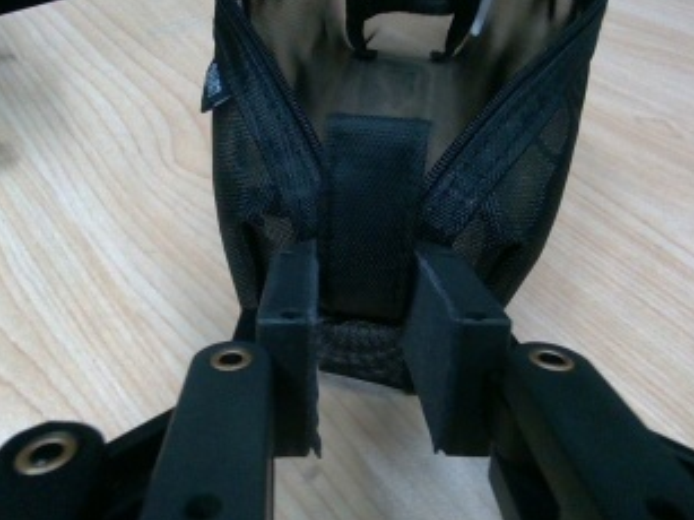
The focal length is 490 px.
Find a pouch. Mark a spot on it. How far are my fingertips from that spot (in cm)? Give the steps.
Where the fingertips would meet: at (352, 290), depth ≈ 11.2 cm
Pouch: at (378, 204), depth ≈ 8.7 cm
Forward = object depth − fingertip depth = 8.7 − 11.2 = -2.5 cm
Right of the fingertips ≈ 0.3 cm
Down from the fingertips ≈ -1.7 cm
Total distance = √(forward² + right² + down²) = √((-2.5)² + 0.3² + (-1.7)²) = 3.0 cm
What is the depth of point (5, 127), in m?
0.228
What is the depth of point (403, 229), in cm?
8.9
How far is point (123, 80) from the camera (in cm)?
25.3
